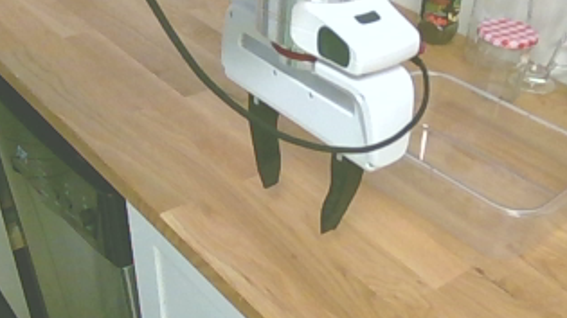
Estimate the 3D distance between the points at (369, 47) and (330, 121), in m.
0.08
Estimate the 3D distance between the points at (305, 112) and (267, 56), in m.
0.06
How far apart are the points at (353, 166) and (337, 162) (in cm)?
1.4
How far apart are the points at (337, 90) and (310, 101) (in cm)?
3.3
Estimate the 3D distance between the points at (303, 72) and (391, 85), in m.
0.09
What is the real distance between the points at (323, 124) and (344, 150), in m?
0.03
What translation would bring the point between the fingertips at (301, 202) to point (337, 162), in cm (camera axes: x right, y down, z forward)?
3.6, -3.1, -7.9
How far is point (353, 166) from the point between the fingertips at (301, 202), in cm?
9.5
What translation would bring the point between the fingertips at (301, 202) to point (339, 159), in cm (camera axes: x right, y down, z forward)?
3.8, -3.4, -8.2
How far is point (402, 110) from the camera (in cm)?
52.7
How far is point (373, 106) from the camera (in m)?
0.51
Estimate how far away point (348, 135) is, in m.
0.55
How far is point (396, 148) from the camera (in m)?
0.54
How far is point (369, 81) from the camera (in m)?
0.50
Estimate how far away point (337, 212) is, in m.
0.62
